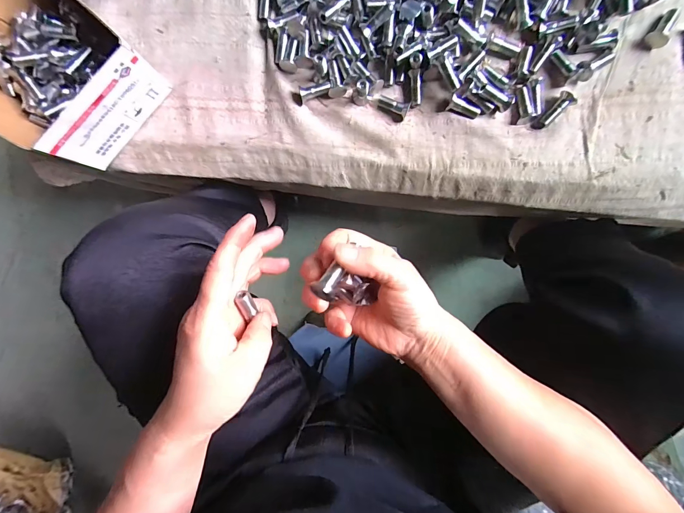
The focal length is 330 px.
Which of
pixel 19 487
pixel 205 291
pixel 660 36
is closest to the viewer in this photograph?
pixel 205 291

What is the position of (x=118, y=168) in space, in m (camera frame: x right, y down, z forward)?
(-0.267, -0.105, 0.389)

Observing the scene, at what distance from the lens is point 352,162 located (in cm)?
36.1

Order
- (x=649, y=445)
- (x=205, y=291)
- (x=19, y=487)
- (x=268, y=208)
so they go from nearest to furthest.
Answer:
(x=205, y=291)
(x=649, y=445)
(x=268, y=208)
(x=19, y=487)

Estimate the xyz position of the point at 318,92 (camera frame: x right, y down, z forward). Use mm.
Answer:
(-26, -180, 358)

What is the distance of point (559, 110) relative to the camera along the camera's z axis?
0.338 m

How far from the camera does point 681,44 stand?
33.9 cm

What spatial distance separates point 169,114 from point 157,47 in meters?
0.076

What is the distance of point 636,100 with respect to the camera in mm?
342

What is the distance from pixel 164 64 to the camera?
1.221 ft

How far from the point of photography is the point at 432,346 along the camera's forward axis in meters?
0.248

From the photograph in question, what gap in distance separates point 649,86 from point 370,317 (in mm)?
383

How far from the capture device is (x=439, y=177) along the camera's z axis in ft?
1.190

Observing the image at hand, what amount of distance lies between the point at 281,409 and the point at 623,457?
29.9cm

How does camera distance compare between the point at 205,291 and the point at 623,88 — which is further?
the point at 623,88

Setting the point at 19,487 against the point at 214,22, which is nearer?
the point at 214,22

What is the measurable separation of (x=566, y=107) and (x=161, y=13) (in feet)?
1.497

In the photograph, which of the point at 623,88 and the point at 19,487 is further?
the point at 19,487

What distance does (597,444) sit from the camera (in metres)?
0.229

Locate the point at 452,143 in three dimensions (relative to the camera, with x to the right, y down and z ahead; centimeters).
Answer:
(12.0, -12.2, 35.3)

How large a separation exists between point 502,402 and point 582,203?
0.874ft

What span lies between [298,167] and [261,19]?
0.555 ft

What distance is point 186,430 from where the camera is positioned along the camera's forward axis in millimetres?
207
